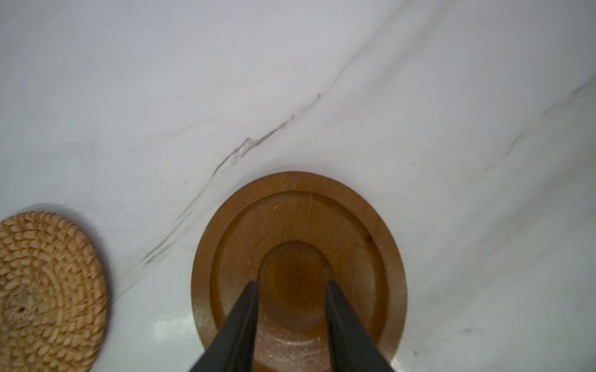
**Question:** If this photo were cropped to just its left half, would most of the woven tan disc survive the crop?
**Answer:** yes

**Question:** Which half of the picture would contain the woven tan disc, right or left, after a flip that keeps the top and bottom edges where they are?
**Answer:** right

